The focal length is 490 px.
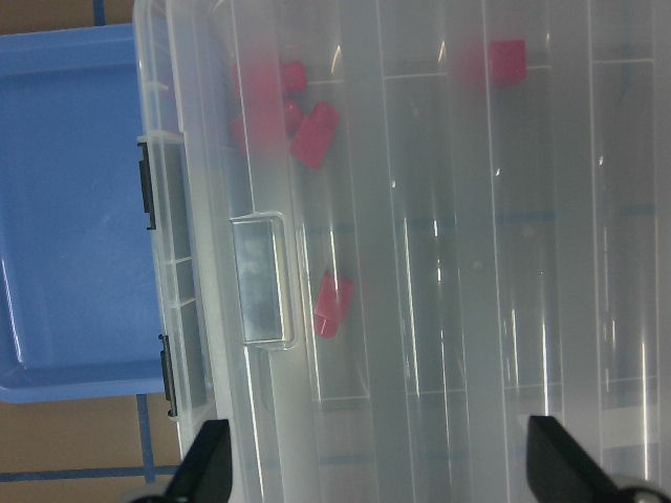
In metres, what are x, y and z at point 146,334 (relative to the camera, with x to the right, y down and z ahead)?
(-0.188, 0.080, 0.475)

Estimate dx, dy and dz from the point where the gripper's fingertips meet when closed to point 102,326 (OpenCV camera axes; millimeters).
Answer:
(-243, 14, 315)

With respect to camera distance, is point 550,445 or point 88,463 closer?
point 550,445

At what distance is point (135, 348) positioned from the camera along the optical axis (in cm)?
47.8

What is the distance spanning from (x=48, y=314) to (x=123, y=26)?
27.9 centimetres

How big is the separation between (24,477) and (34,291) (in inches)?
7.73

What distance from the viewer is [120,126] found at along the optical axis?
0.45 metres

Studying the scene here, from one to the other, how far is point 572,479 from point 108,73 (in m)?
0.48

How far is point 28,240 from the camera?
0.46 m

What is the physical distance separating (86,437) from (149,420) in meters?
0.07

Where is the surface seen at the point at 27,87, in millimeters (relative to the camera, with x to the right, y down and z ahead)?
(-286, -153, 447)

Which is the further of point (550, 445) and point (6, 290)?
point (6, 290)

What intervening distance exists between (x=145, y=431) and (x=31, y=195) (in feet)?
0.83

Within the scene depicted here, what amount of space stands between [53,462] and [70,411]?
6.0cm

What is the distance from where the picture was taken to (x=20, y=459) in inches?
19.40

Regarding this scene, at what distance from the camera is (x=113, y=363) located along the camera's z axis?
0.48 m

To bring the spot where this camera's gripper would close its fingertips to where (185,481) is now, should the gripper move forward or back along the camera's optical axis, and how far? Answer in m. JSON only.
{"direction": "back", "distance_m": 0.048}

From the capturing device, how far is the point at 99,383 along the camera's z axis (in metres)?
0.47

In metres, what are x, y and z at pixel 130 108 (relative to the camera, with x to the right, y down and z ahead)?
(-0.192, -0.134, 0.450)

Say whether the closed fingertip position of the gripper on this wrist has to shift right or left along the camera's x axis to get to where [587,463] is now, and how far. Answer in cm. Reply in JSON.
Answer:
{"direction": "right", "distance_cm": 4.7}

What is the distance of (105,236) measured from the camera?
1.521 ft

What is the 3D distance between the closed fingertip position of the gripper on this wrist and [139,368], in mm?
380

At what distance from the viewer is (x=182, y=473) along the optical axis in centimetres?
11.6

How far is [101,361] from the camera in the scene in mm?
480

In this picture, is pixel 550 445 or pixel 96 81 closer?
pixel 550 445
